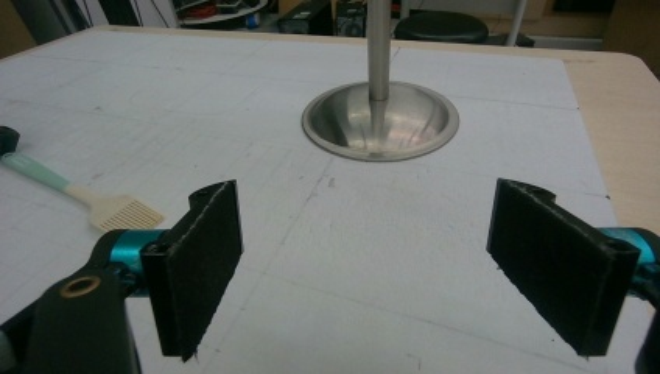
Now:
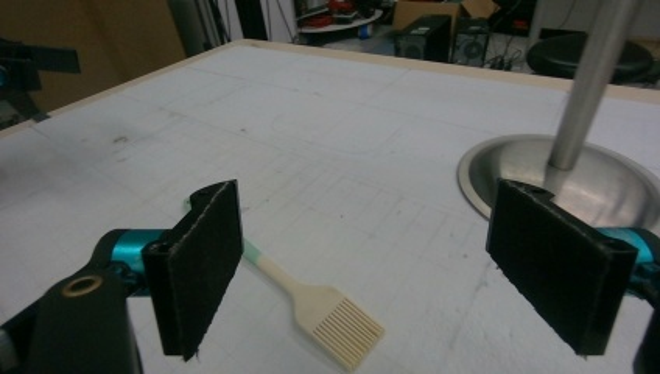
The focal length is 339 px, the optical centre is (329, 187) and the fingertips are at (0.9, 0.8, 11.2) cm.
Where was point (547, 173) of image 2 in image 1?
[371, 106]
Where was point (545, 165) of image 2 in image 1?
[368, 100]
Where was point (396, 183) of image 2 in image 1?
[248, 132]
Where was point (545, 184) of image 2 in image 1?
[372, 116]
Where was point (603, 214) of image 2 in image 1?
[416, 132]
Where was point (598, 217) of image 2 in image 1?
[413, 135]
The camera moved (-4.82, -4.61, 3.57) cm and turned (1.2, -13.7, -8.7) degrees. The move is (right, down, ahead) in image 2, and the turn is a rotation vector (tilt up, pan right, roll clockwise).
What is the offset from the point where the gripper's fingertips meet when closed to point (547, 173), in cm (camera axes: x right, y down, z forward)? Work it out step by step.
Match in image 1: (371, 106)
Lens distortion: small
With the camera's turn undone = (371, 106) rotated by (-1.2, 13.7, 8.7) degrees = (469, 123)
Shift in x = 469 − 547 = -78 px
Pixels from centre = 469 − 329 = 140 px
Depth = (focal length × move right − pixels from centre × move ahead) / shift = (339 × (-4.82) − 140 × 3.57) / (-78) = (-1633.98 − 499.8) / (-78) = -2133.78 / (-78) = 27.4 cm
Right of the camera = (x − centre x) × depth / focal length = (547 − 329) × 27.4 / 339 = 17.6 cm
Down from the camera = (y − centre y) × depth / focal length = (173 − 187) × 27.4 / 339 = -1.1 cm
From the fingertips = (right, down, depth) − fingertips = (17.6, -1.1, 27.4) − (0.9, 0.8, 11.2) = (16.7, -1.9, 16.2) cm
Between the fingers? no
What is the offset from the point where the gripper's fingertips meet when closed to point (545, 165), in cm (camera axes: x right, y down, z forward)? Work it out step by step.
Match in image 1: (368, 100)
Lens distortion: small
With the camera's turn undone = (368, 100) rotated by (-1.2, 13.7, 8.7) degrees = (467, 116)
Shift in x = 467 − 545 = -78 px
Pixels from centre = 467 − 329 = 138 px
Depth = (focal length × move right − pixels from centre × move ahead) / shift = (339 × (-4.82) − 138 × 3.57) / (-78) = (-1633.98 − 492.66) / (-78) = -2126.64 / (-78) = 27.3 cm
Right of the camera ≈ 17.7 cm
Down from the camera ≈ -1.8 cm
From the fingertips = (right, down, depth) − fingertips = (17.7, -1.8, 27.3) − (0.9, 0.8, 11.2) = (16.8, -2.6, 16.1) cm
Between the fingers? no
